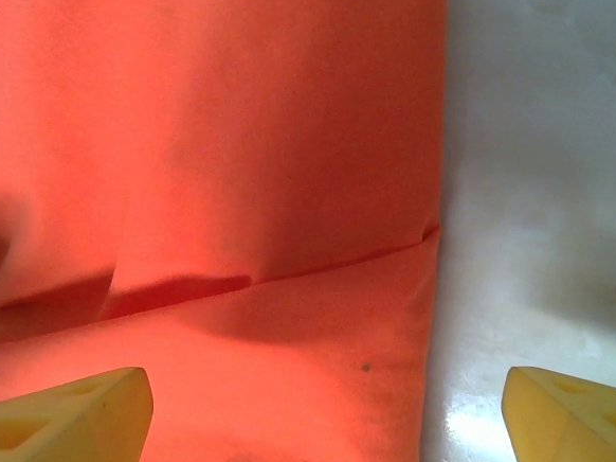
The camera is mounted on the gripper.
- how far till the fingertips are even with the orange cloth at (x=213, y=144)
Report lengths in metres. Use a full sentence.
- Looking down the gripper's axis, the fingertips are behind the orange cloth at (x=213, y=144) by 0.060 m.
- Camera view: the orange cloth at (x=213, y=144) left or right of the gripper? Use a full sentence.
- The lateral correction needed for the orange cloth at (x=213, y=144) is to the left.
